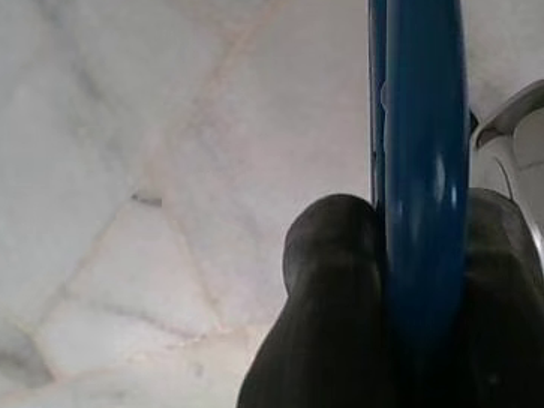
<question>What's the spatial distance between the spot at pixel 255,311 and the spot at pixel 252,224? Give it in inches.</question>
<answer>3.9 in</answer>
<question>Give me the depth of the spot at pixel 255,311. Give it in inches.</question>
<answer>25.4 in</answer>
<question>What depth would a depth sensor at the camera report for the spot at pixel 128,146? Give it in inches.</question>
<answer>24.6 in</answer>
<question>Give the 3D distance separating the spot at pixel 153,29 and the spot at pixel 87,194. Give it in inches.</question>
<answer>7.2 in</answer>
<question>What's the z-distance of the spot at pixel 153,29 from the camera? Give it in inches.</question>
<answer>23.6 in</answer>
<question>Estimate the camera's range to the spot at pixel 87,194. Give it in inches.</question>
<answer>25.6 in</answer>
